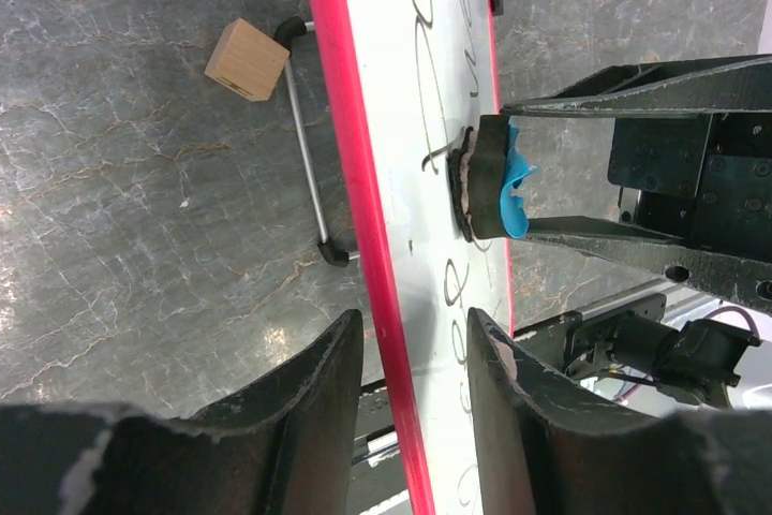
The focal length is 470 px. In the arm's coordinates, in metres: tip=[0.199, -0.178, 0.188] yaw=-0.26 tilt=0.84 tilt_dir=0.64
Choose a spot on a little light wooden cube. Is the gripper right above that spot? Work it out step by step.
Little light wooden cube: pixel (247, 59)
Where the gripper would land: (412, 316)
Gap right in the image ≈ -0.004 m
Gap up in the image ≈ 0.096 m
Image right, in the arm's axes = (cos(yaw), sin(yaw)) = (cos(-0.26), sin(-0.26)) = (0.966, -0.257)
Image up, in the arm's axes = (-sin(yaw), cos(yaw)) = (0.257, 0.966)
Move = gap right × image right + gap up × image up = -0.004 × (0.966, -0.257) + 0.096 × (0.257, 0.966) = (0.021, 0.094) m
New position = tip + move = (0.199, -0.178) + (0.021, 0.094) = (0.220, -0.084) m
Distance to move = √(0.021² + 0.094²) = 0.096 m
Lined up (within 0.02 m)? 0.096 ≥ 0.02, so no
